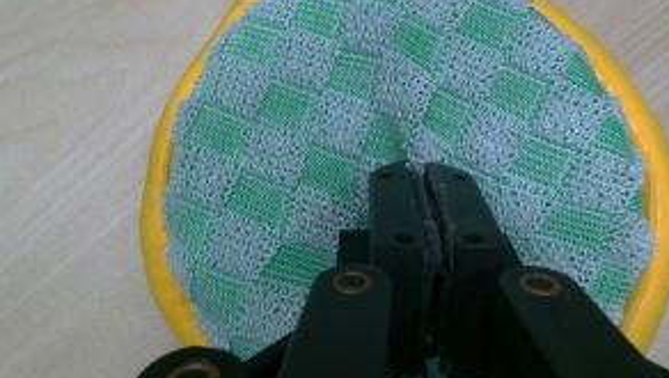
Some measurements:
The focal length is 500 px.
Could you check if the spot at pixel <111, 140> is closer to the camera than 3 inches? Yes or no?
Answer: no
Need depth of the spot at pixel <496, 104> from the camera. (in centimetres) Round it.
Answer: 11 centimetres
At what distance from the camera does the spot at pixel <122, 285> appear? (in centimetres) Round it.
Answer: 14 centimetres
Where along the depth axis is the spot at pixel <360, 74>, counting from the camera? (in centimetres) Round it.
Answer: 12 centimetres
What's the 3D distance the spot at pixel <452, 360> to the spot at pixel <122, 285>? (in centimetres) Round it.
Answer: 9 centimetres
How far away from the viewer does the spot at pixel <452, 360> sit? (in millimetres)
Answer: 81 millimetres
